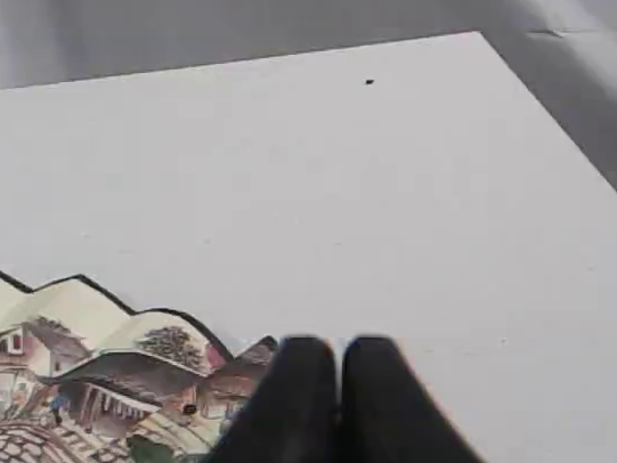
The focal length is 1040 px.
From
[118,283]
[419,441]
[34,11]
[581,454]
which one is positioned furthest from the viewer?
[34,11]

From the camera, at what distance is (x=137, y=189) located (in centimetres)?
54.6

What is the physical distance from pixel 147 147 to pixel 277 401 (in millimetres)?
501

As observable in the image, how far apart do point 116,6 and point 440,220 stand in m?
0.714

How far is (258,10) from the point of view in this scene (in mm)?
1129

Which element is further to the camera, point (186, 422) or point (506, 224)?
point (506, 224)

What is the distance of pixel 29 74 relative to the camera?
1.145 m

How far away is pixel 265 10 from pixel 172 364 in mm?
776

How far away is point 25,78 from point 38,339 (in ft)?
2.522

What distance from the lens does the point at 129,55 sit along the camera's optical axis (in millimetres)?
1146

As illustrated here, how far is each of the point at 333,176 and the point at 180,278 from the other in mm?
112

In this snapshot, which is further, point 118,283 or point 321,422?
point 118,283

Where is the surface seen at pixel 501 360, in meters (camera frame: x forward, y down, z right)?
(0.412, 0.051, 0.077)

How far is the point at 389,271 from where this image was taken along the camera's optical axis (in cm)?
46.9

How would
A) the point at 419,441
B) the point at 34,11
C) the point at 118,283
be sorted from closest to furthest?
the point at 419,441
the point at 118,283
the point at 34,11

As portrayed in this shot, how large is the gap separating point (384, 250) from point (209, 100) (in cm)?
20.0

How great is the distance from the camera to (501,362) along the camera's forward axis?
0.412m

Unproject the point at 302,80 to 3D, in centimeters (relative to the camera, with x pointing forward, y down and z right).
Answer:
(64.5, -9.6, -0.4)

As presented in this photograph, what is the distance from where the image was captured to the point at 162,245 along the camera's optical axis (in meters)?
0.500

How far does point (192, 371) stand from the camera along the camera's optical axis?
1.345 ft

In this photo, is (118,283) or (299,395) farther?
(118,283)

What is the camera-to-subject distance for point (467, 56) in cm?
66.1

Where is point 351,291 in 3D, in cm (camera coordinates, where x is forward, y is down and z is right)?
(45.8, 2.6, 1.9)
